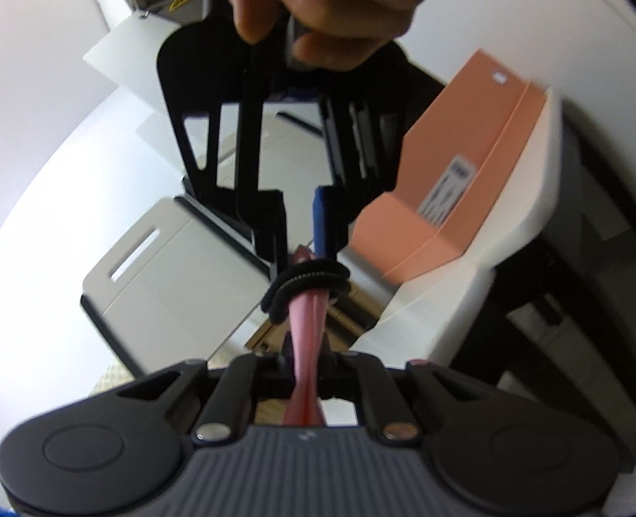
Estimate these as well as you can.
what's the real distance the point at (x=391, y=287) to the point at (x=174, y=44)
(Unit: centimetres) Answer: It's about 58.4 cm.
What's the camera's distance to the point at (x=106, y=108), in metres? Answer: Roughly 1.698 m from the viewpoint.
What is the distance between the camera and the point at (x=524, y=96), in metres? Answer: Looks like 0.317 m.
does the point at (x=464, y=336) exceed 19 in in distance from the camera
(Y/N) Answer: N
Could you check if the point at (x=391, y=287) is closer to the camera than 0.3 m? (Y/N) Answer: N
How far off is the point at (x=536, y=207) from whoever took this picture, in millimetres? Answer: I'd say 180 mm.
